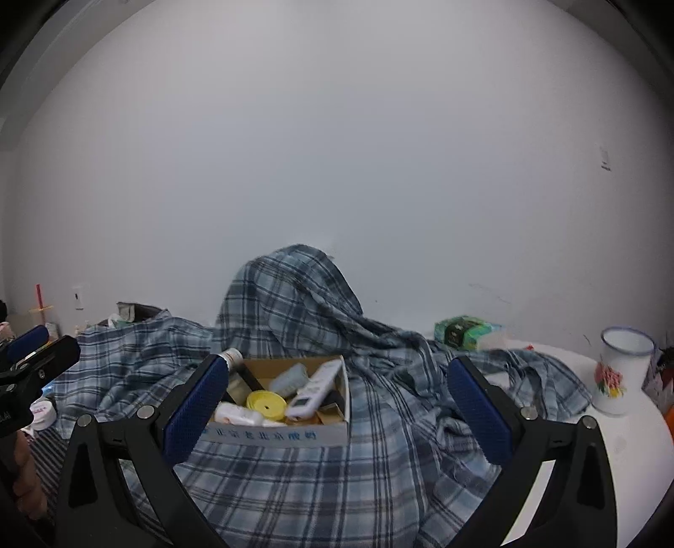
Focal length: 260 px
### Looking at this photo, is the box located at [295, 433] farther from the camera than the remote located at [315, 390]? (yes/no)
No.

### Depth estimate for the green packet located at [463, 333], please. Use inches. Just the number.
17.6

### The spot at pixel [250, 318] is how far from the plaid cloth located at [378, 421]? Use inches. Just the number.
11.2

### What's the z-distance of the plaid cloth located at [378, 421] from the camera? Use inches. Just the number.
11.8

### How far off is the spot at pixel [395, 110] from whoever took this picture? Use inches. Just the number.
20.4

